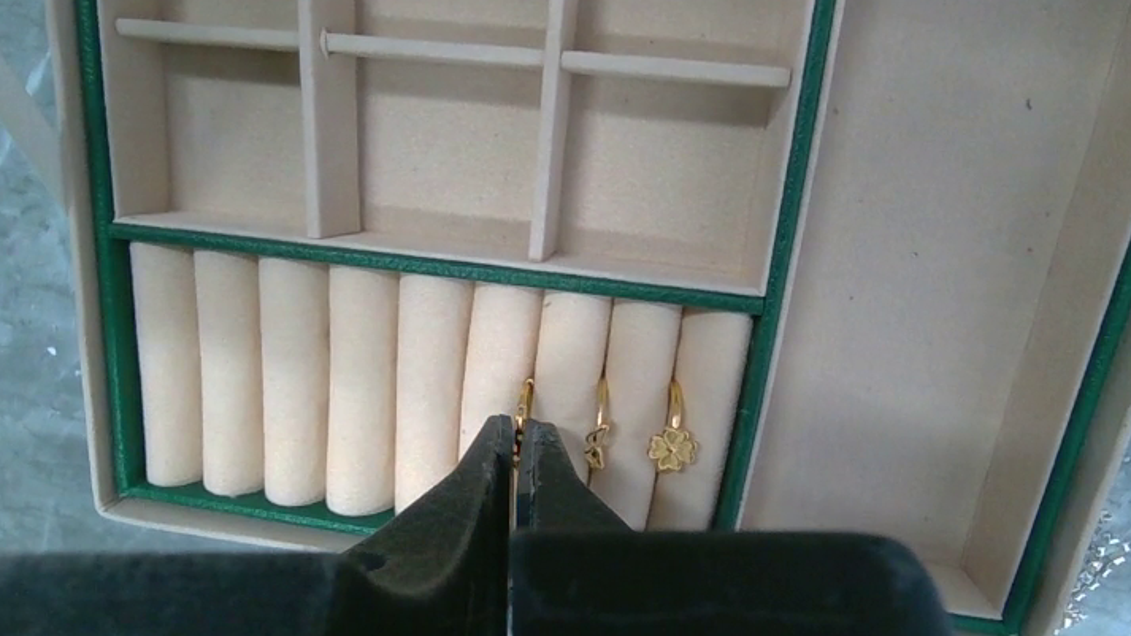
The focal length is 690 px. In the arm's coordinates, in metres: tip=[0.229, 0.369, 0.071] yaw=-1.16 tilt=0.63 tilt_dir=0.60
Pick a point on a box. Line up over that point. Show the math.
Box: pixel (882, 162)
Going straight down, the gripper lands at: (542, 406)
Gap right in the picture ≈ 0.074 m
Gap up in the picture ≈ 0.058 m
Picture right, in the arm's axes = (cos(yaw), sin(yaw)) = (cos(-1.16), sin(-1.16)) = (0.399, -0.917)
Picture up, in the arm's axes = (-sin(yaw), cos(yaw)) = (0.917, 0.399)
Move = gap right × picture right + gap up × picture up = 0.074 × (0.399, -0.917) + 0.058 × (0.917, 0.399) = (0.083, -0.045) m
Goal = tip + move = (0.229, 0.369) + (0.083, -0.045) = (0.312, 0.324) m
Distance to move = √(0.083² + (-0.045)²) = 0.094 m
Lined up to begin with (within 0.02 m)? 0.094 ≥ 0.02, so no
